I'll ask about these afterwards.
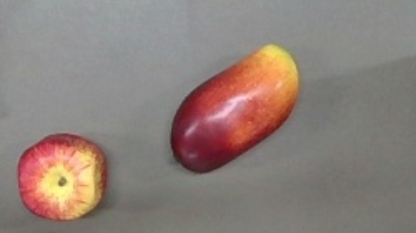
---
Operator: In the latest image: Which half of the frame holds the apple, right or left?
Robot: left
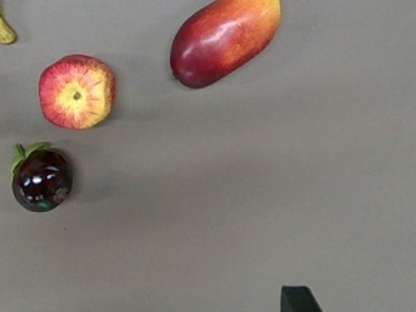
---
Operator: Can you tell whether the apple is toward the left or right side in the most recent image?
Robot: left
